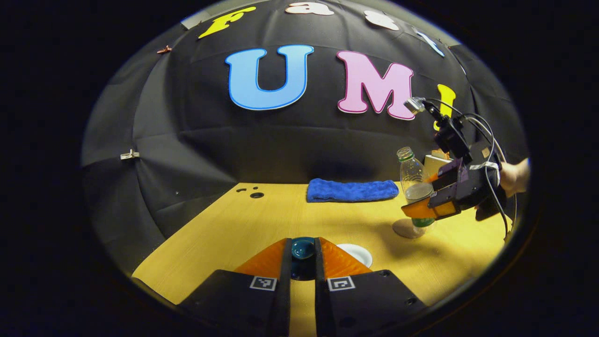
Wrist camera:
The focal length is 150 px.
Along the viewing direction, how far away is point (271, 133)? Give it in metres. Around 0.539 metres
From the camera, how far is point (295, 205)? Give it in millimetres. Around 467 millimetres
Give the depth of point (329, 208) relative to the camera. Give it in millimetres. Around 442 millimetres
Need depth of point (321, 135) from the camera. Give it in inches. Around 21.1 inches
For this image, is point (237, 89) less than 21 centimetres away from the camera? No
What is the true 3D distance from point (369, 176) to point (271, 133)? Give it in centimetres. Around 45.9 centimetres
